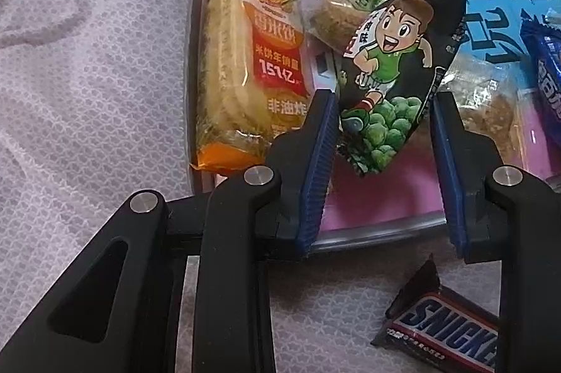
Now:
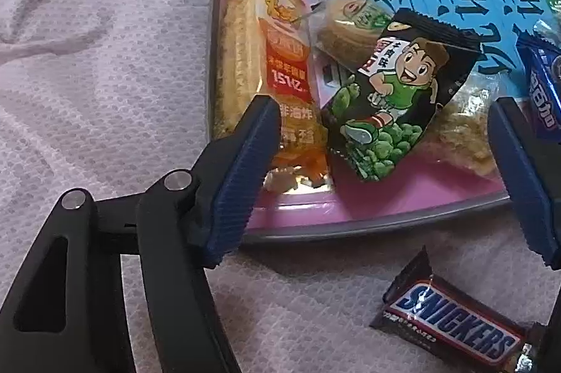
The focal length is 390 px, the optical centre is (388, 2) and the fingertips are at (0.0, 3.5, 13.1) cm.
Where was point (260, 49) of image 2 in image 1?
[245, 36]
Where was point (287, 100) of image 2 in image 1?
[277, 94]
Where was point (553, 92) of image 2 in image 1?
out of view
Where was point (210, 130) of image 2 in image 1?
[192, 129]
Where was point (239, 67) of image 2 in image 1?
[223, 58]
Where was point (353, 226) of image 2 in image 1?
[350, 235]
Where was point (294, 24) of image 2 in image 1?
[284, 7]
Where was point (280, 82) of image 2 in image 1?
[269, 73]
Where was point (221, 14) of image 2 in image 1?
out of view
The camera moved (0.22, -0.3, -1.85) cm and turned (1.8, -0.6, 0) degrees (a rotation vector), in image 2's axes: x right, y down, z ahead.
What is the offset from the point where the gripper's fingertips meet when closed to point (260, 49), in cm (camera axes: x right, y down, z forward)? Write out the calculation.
Match in image 1: (245, 36)
Lens distortion: small
Without the rotation = (245, 36) rotated by (-1.8, 0.6, 0) degrees = (249, 48)
Shift in x = 249 - 260 = -11 px
Pixels from centre = 249 - 388 = -139 px
Depth = (focal length * move right - pixels from centre * move ahead) / shift = (390 * 0.22 - (-139) * (-1.85)) / (-11) = (85.8 - 257.15) / (-11) = -171.35 / (-11) = 15.6 cm
Right of the camera: about -5.3 cm
Down from the camera: about 2.0 cm
Offset = (right, down, depth) - fingertips = (-5.3, 2.0, 15.6) - (0.0, 3.5, 13.1) = (-5.3, -1.5, 2.5) cm
If I closed now, would that point be between the fingertips? no
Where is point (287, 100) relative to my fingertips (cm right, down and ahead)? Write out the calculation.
Match in image 1: (277, 94)
Lens distortion: small
Without the rotation = (277, 94) rotated by (-1.8, 0.6, 0) degrees = (281, 107)
Shift in y = 107 - 100 = 7 px, too small to triangulate
Depth by eye: about 14.5 cm
Right of the camera: about -3.9 cm
Down from the camera: about 3.9 cm
Offset = (right, down, depth) - fingertips = (-3.9, 3.9, 14.5) - (0.0, 3.5, 13.1) = (-3.9, 0.4, 1.4) cm
If I closed now, would that point be between the fingertips? maybe
